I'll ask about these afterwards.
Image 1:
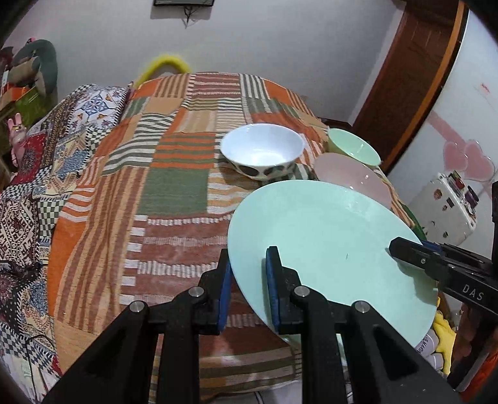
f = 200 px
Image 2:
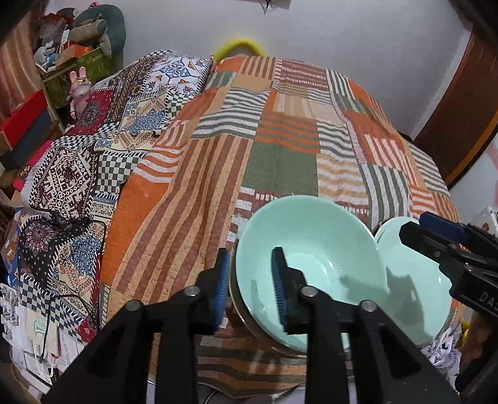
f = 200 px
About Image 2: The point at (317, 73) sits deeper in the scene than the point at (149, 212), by 14 in.
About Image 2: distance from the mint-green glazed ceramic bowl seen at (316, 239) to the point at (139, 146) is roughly 17 in
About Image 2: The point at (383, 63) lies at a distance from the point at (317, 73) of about 49 in.
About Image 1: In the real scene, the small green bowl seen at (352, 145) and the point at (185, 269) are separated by 19 in, point to point.
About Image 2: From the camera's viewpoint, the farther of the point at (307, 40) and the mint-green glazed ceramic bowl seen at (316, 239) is the point at (307, 40).
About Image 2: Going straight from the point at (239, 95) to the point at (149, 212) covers 16 in.
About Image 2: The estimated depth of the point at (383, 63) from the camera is 44 in.
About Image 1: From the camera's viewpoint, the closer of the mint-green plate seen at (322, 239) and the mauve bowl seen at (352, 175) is the mint-green plate.
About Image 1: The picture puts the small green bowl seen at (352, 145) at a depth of 18 in.
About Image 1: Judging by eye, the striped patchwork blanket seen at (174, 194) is 11 in from the camera.
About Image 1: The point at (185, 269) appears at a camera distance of 9 in.
